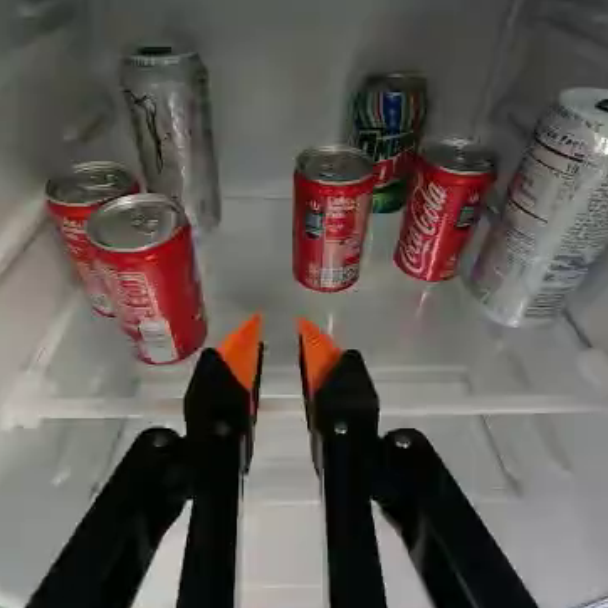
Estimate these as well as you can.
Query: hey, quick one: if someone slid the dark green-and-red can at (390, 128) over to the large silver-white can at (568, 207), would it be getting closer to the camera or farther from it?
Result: closer
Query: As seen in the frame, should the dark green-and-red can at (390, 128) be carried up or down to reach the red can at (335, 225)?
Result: down
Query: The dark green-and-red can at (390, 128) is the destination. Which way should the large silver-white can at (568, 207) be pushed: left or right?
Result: left
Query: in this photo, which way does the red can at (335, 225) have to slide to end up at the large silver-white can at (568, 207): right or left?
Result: right
